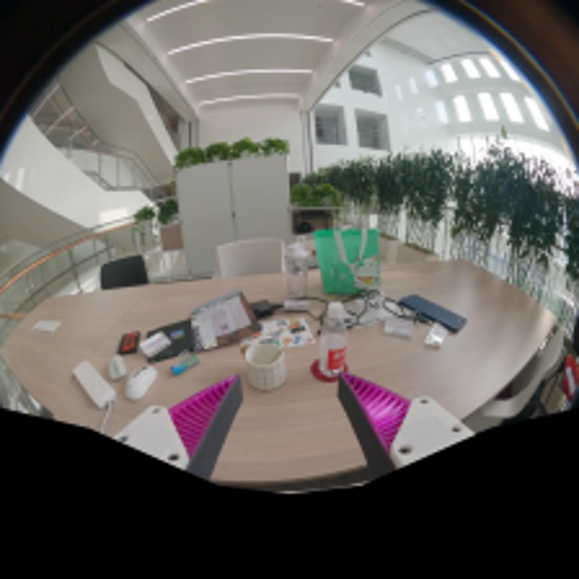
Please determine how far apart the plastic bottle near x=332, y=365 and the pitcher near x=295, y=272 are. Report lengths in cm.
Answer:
40.9 centimeters.
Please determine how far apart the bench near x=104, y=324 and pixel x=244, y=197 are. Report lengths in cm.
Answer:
248.9 centimeters.
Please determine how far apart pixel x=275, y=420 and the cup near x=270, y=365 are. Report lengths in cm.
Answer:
11.2 centimeters.
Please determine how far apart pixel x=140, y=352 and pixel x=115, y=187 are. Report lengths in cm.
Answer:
481.9 centimeters.
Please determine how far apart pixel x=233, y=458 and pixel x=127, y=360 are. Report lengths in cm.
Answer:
45.9 centimeters.
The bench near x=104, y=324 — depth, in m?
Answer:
0.697 meters.
